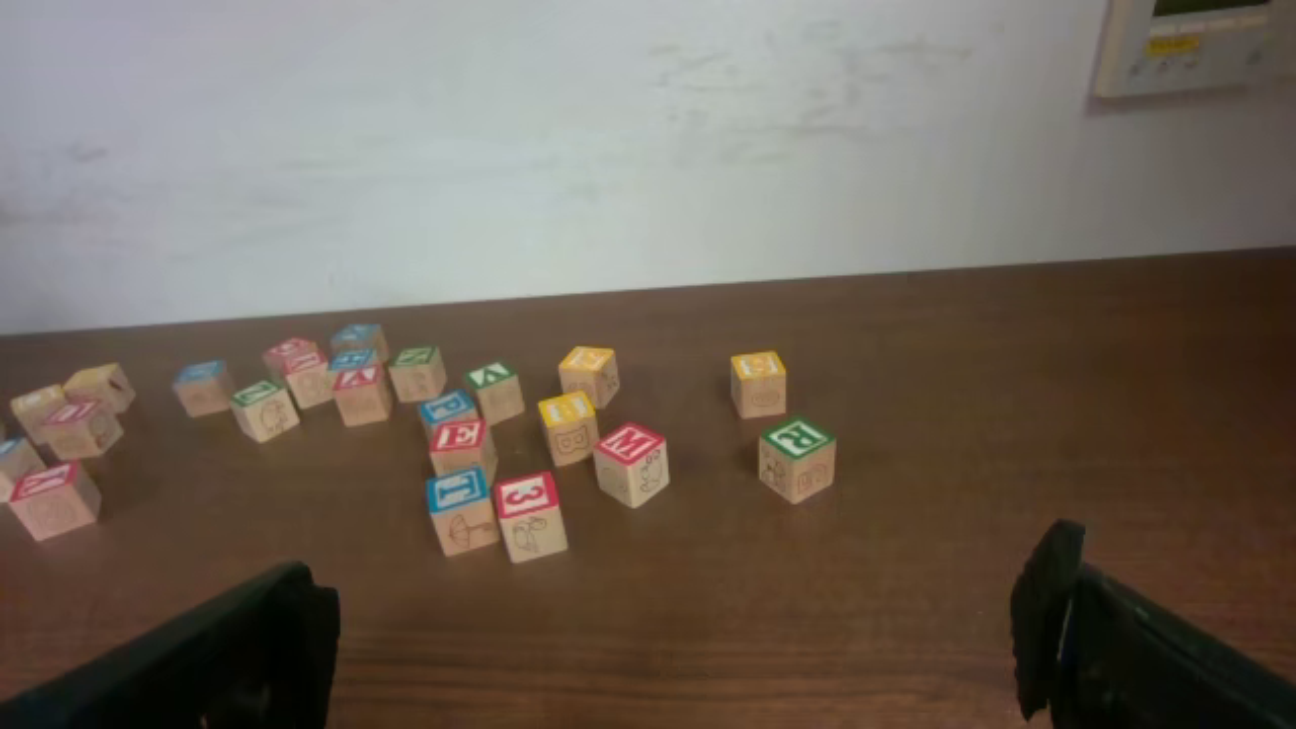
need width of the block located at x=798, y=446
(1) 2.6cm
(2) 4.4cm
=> 2
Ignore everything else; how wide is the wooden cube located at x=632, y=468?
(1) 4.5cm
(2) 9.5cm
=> 1
